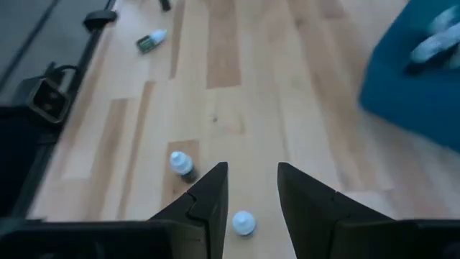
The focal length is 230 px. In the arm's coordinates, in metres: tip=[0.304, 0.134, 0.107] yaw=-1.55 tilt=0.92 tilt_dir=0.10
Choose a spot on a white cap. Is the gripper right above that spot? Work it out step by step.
White cap: pixel (243, 220)
Spot straight below the gripper: (254, 214)
Error right in the image: about -0.008 m
Error up in the image: about -0.007 m
Image right, in the arm's axes = (cos(yaw), sin(yaw)) = (cos(-1.55), sin(-1.55)) = (0.021, -1.000)
Image up, in the arm's axes = (-sin(yaw), cos(yaw)) = (1.000, 0.021)
Move = error right * image right + error up * image up = -0.008 * (0.021, -1.000) + (-0.007) * (1.000, 0.021) = (-0.007, 0.008) m
Target = tip + move = (0.304, 0.134) + (-0.007, 0.008) = (0.297, 0.142) m
Distance to move = sqrt((-0.007)^2 + 0.008^2) = 0.011 m
Lined up (within 0.02 m)? 0.011 < 0.02, so yes
